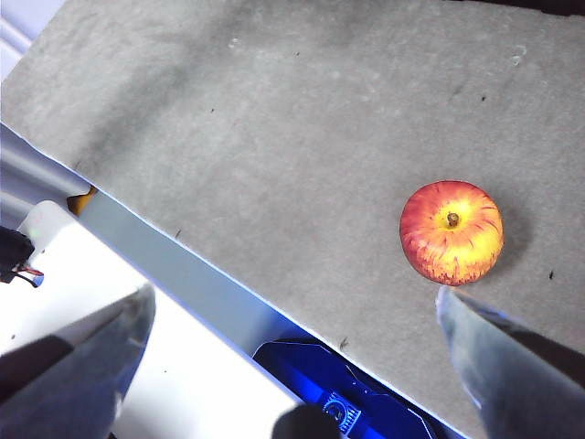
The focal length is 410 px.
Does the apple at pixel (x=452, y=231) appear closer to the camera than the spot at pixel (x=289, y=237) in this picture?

yes

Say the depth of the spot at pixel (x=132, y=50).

0.62 m

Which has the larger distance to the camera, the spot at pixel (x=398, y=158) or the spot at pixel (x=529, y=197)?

the spot at pixel (x=398, y=158)

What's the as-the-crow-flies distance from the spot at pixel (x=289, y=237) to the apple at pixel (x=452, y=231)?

0.16 m

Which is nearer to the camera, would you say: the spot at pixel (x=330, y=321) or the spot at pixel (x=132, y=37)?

the spot at pixel (x=330, y=321)

